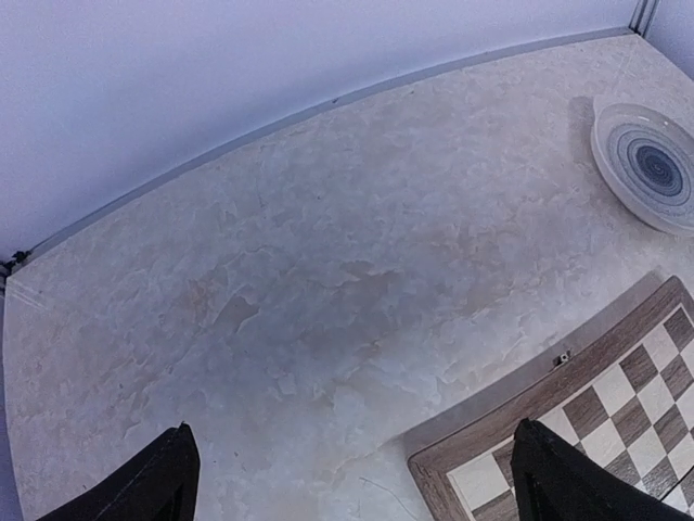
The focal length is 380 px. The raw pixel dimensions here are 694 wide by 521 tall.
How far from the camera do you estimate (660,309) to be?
24.7cm

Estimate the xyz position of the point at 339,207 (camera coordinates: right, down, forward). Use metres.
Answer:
(-0.008, -0.050, 0.358)

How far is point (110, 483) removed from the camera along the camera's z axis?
0.199ft

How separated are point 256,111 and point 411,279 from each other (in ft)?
0.92

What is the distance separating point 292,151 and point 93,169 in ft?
0.81

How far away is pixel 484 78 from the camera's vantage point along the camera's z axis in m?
0.42

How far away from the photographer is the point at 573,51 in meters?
0.45

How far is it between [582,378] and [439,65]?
0.41 m

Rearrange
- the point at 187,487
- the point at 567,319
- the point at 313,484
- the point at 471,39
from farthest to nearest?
the point at 471,39, the point at 567,319, the point at 313,484, the point at 187,487

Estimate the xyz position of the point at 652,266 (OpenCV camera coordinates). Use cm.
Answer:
(29.4, 0.5, 29.0)

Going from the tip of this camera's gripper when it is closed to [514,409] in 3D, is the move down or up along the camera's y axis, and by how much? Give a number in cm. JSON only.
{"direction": "down", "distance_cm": 5.3}

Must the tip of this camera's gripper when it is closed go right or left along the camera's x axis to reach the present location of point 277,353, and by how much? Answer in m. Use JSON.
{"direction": "left", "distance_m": 0.059}

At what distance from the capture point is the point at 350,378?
0.939 ft

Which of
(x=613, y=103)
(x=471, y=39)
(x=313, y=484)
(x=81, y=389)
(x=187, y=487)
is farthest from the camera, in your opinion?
(x=471, y=39)

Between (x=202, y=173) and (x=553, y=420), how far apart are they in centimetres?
41.4

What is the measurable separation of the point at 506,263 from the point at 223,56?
349 mm

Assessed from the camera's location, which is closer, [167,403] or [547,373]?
[547,373]

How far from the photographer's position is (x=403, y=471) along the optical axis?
0.25 meters

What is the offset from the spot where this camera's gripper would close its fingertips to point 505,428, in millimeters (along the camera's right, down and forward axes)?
(107, 64, 137)

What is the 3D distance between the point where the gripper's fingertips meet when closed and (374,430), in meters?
0.19

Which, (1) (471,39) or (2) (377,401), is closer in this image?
(2) (377,401)

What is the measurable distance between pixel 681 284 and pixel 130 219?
57.0 cm

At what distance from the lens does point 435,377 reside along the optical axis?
0.28 m

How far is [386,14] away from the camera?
0.38 meters

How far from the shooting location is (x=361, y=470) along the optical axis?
0.829 feet

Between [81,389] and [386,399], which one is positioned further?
[81,389]

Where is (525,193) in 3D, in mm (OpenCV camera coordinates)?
(172, -65, 342)
